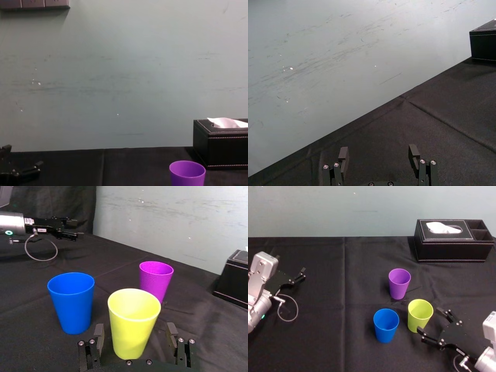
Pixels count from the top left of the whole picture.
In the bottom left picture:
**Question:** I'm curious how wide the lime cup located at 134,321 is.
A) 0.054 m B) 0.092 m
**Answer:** A) 0.054 m

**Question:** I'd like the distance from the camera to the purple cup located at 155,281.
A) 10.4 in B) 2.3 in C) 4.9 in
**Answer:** A) 10.4 in

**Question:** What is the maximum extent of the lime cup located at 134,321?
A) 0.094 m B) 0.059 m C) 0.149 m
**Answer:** A) 0.094 m

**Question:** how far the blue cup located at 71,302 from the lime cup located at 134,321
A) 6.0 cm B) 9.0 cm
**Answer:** B) 9.0 cm

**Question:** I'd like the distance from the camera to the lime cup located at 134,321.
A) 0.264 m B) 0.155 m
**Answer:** B) 0.155 m

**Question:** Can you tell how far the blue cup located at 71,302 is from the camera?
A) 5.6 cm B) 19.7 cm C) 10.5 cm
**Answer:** B) 19.7 cm

